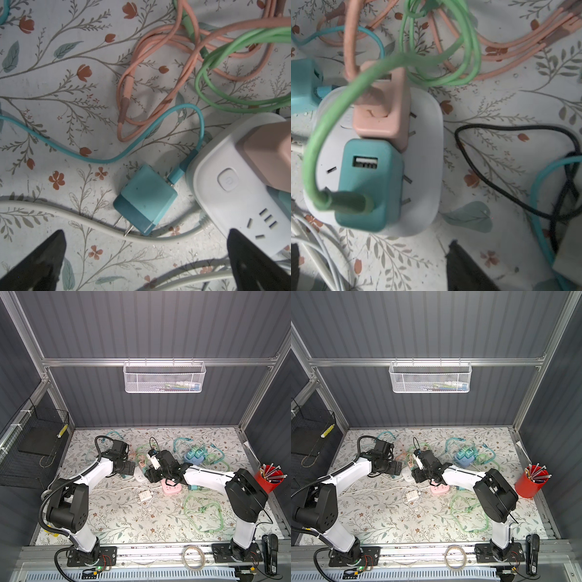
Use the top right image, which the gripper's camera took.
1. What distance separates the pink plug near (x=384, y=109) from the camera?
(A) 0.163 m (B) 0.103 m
(B)
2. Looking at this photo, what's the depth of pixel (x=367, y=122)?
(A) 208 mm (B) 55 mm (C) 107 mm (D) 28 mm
(C)
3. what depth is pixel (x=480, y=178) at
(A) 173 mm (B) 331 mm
(A)
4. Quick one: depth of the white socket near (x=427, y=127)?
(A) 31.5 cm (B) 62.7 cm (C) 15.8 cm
(C)
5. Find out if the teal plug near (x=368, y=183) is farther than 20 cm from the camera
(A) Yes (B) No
(B)
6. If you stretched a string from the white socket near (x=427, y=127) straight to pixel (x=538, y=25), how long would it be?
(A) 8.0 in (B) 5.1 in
(B)
